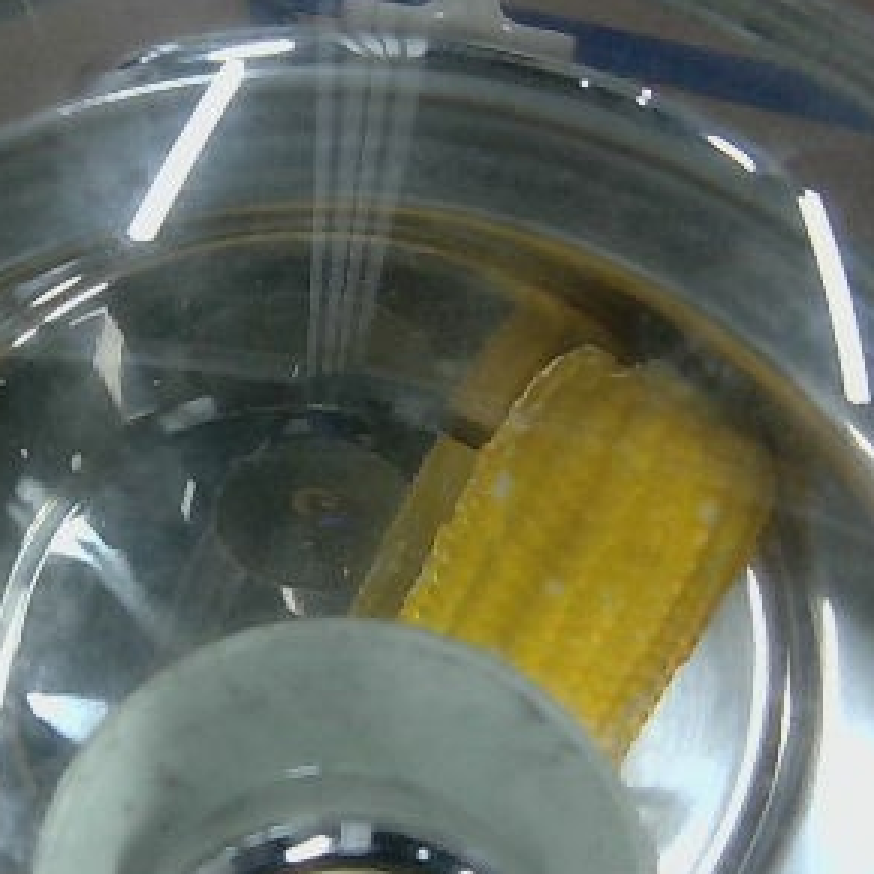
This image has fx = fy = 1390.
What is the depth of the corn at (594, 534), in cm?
24.2
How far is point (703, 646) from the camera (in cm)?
27.7
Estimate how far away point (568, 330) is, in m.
0.244
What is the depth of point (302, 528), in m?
0.285
